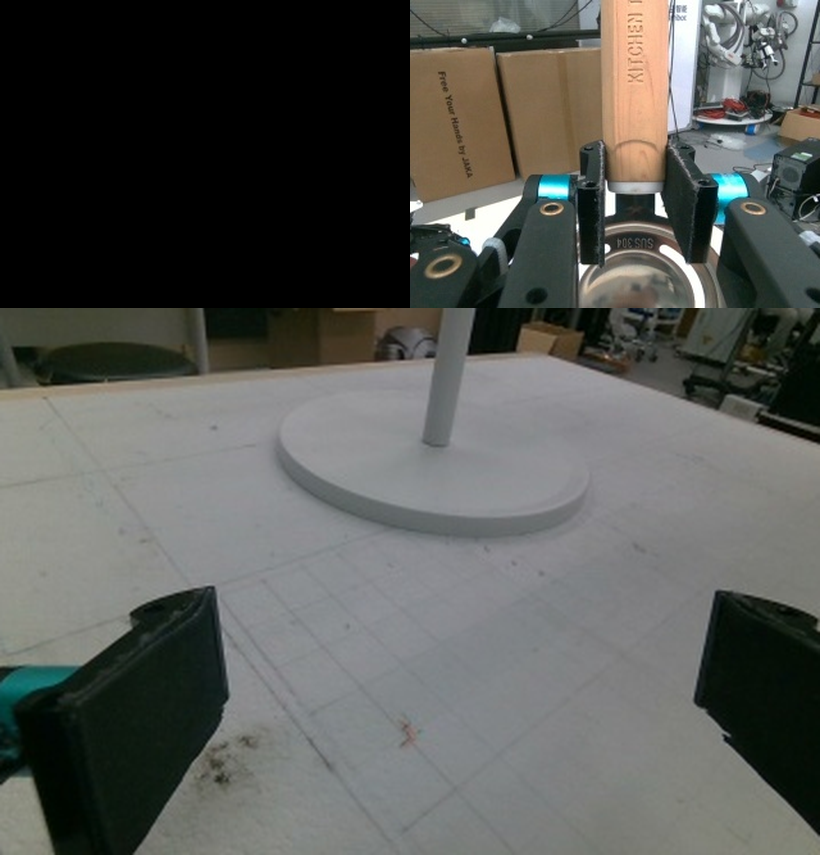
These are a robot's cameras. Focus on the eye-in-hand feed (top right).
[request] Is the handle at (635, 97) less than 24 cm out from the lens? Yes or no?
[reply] yes
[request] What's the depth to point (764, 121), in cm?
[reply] I'd estimate 271.7 cm.
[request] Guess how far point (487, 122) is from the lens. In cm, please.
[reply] Maybe 184.5 cm.
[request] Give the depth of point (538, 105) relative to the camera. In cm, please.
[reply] 188.1 cm.
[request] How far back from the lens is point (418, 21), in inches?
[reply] Roughly 84.8 in from the viewpoint.
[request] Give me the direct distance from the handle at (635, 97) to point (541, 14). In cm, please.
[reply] Around 287.1 cm.
